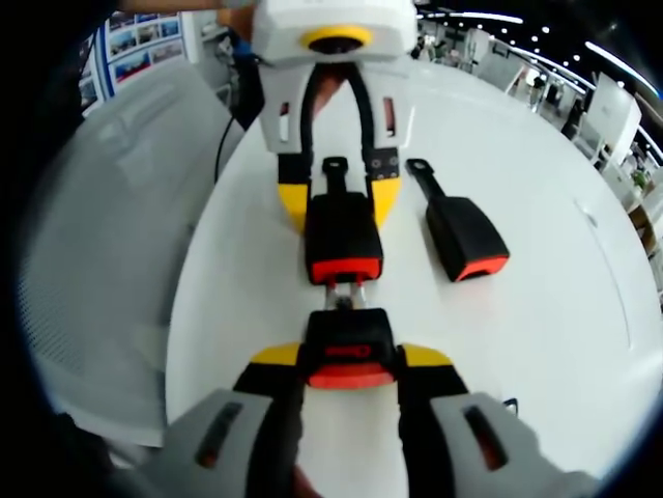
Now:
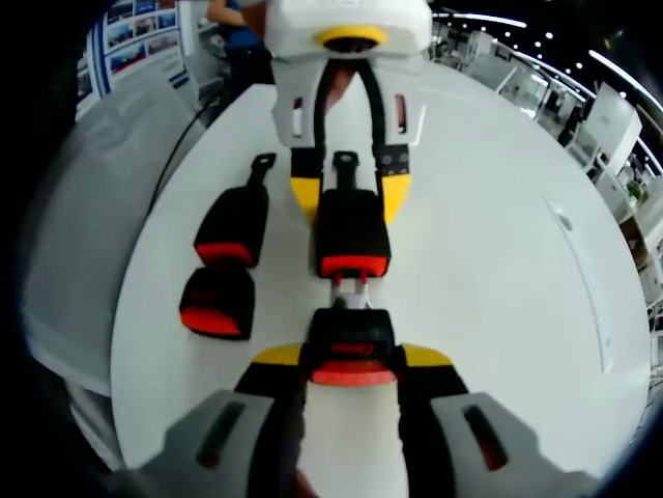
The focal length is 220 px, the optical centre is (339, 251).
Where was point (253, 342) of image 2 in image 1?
hidden
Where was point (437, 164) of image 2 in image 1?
[494, 171]
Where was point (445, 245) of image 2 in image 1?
[521, 245]
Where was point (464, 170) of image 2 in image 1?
[514, 176]
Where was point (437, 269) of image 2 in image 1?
[521, 267]
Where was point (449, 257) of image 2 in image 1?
[525, 256]
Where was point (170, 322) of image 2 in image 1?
hidden
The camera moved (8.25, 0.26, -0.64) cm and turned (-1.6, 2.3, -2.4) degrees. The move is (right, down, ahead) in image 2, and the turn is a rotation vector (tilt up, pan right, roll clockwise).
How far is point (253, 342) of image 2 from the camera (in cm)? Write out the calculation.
In image 1: hidden, so can't triangulate
Estimated depth: about 13.3 cm
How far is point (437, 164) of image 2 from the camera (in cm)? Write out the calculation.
In image 1: (494, 171)
Lens distortion: too large to triangulate
Estimated depth: about 24.3 cm
